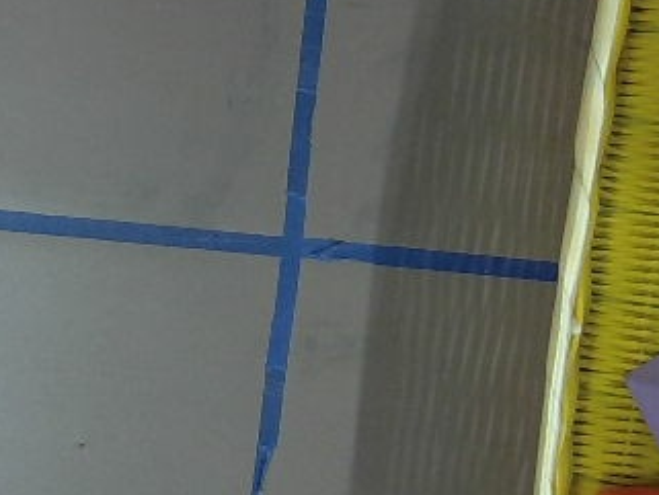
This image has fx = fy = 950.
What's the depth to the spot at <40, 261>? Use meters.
It's 0.452m away.
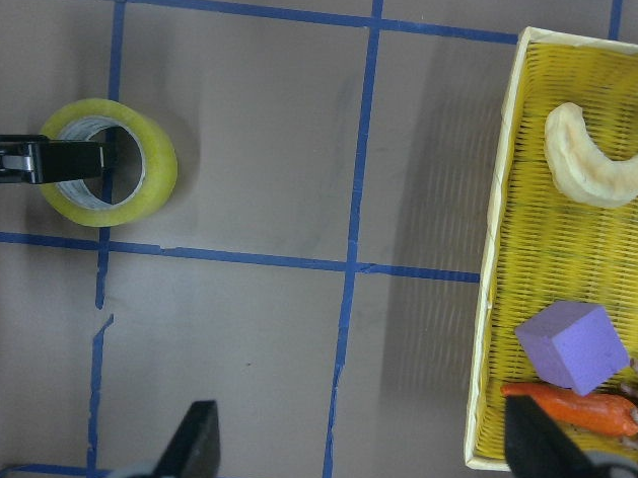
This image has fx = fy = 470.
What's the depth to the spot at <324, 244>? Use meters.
It's 0.470m away.
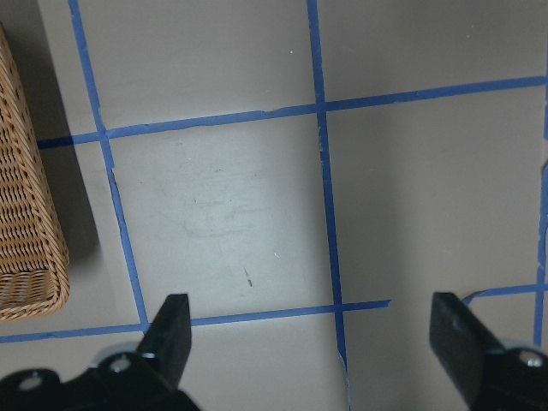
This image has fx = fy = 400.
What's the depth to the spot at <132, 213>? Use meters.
It's 0.462m away.
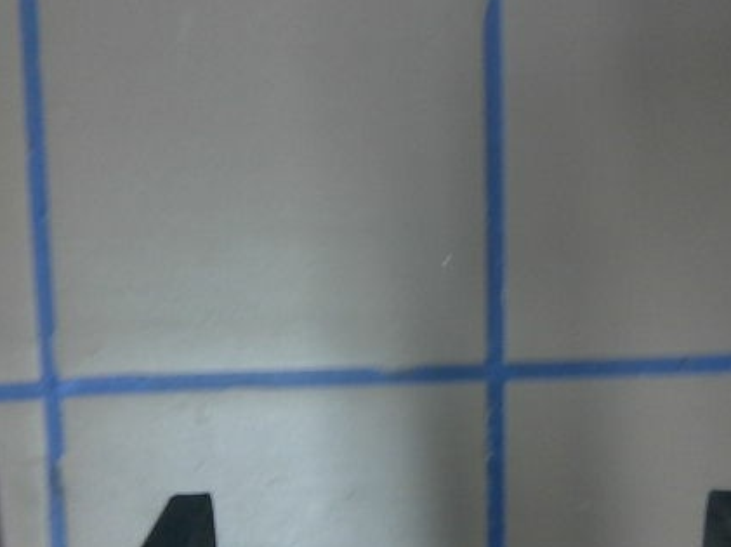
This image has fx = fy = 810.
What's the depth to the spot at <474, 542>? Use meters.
It's 0.434m away.
